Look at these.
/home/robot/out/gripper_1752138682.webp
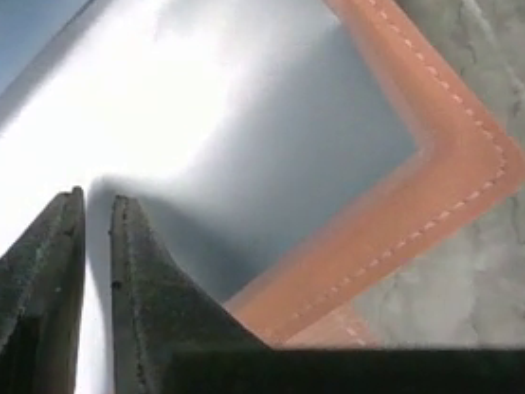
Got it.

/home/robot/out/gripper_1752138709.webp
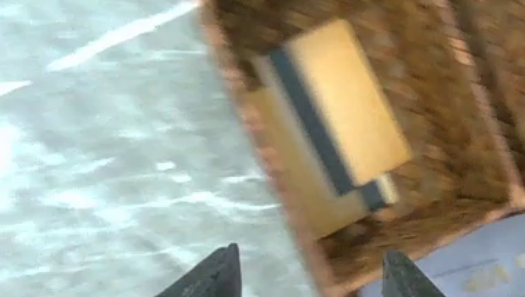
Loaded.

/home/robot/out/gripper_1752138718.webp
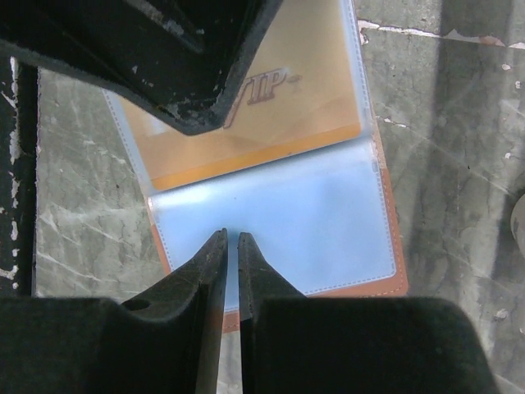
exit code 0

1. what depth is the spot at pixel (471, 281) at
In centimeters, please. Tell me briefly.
It's about 16.8 centimeters away.
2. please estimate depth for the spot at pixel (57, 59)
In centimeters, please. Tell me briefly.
Roughly 6.2 centimeters from the viewpoint.
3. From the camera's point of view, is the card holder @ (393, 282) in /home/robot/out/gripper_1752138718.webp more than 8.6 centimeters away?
yes
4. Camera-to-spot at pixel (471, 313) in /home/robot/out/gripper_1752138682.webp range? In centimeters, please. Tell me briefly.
Looks like 18.5 centimeters.
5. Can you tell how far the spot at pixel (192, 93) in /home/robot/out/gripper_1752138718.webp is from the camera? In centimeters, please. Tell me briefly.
Looks like 8.1 centimeters.
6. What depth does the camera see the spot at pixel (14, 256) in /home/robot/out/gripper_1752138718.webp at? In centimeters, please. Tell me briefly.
16.5 centimeters, roughly.
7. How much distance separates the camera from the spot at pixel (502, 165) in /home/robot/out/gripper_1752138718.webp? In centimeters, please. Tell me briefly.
Its depth is about 15.7 centimeters.
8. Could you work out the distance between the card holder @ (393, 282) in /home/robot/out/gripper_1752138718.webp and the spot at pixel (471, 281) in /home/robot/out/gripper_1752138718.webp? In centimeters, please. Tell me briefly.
approx 3.9 centimeters
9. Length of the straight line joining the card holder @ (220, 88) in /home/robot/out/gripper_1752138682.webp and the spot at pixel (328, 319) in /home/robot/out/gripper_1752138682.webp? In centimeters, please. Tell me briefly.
Close to 5.9 centimeters.
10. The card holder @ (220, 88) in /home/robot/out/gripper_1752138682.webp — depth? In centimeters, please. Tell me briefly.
15.1 centimeters, roughly.
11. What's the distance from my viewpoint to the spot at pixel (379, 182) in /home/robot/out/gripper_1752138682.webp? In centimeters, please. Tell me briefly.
The spot at pixel (379, 182) in /home/robot/out/gripper_1752138682.webp sits about 16.8 centimeters away.
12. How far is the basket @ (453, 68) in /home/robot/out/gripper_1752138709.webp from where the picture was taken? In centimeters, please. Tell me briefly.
26.4 centimeters.
